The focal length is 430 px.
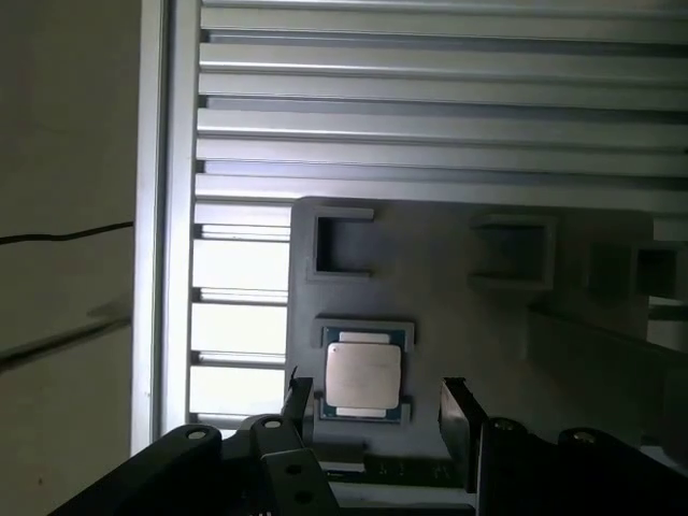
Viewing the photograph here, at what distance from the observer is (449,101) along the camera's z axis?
0.845 ft

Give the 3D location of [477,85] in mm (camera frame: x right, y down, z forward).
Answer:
(81, -108, 257)

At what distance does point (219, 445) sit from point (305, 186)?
181 mm

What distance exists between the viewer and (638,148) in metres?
0.257

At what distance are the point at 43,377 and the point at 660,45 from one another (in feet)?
4.512

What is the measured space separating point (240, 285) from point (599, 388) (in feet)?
0.645

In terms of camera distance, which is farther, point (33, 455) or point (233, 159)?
point (33, 455)

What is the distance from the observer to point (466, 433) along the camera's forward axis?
0.398 feet

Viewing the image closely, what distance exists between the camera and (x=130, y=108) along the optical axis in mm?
1086

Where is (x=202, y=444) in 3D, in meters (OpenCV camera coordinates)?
(-0.033, 0.043, 0.099)

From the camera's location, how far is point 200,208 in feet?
0.858

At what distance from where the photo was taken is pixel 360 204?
255mm

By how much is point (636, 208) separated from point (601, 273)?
5.3 cm

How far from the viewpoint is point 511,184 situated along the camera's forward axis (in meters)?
0.258

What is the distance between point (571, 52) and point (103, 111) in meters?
1.160

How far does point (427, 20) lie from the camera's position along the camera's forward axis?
10.08 inches

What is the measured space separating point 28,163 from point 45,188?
7.9 cm

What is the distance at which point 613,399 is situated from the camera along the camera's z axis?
0.559 feet

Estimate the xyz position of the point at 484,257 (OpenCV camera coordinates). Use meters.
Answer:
(0.083, -0.003, 0.254)

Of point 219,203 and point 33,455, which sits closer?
point 219,203
